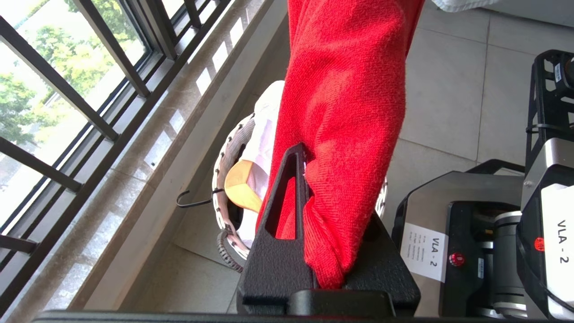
Length of the straight line joining the spot at pixel (463,275) and the spot at pixel (112,303), in meters?
Answer: Approximately 0.825 meters.
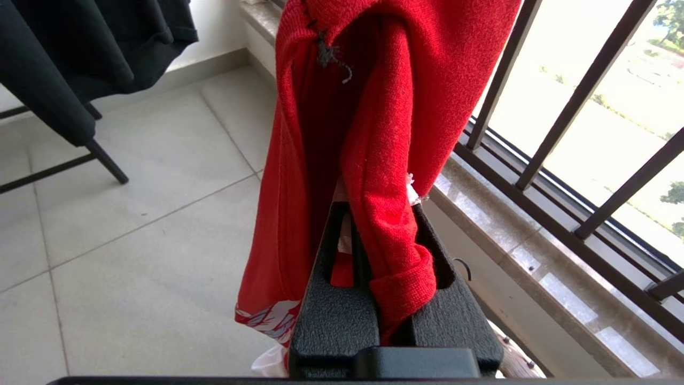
Length of the straight line joining the spot at pixel (263,369) and the spot at pixel (433,204), in meters?
Answer: Approximately 0.507 meters.
